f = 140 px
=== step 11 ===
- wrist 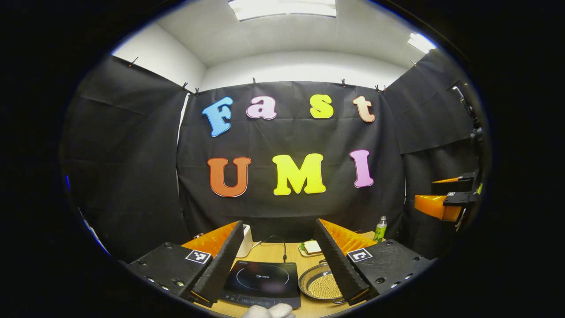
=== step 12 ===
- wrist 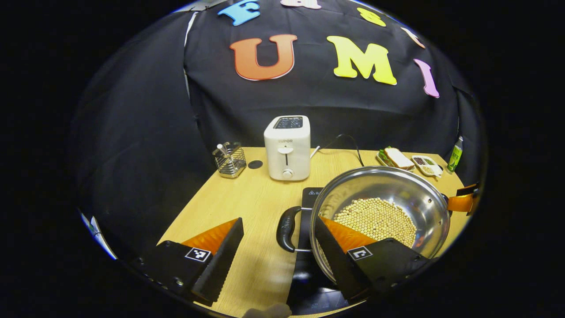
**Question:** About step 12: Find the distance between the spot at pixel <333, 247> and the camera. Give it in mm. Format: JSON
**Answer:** {"result_mm": 86}

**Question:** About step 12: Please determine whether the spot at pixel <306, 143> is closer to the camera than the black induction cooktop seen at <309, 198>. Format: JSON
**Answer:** {"result": false}

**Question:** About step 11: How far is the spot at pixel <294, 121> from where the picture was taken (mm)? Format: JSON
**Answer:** {"result_mm": 995}

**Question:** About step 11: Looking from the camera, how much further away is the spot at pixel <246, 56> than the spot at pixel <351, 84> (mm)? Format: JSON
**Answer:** {"result_mm": 354}

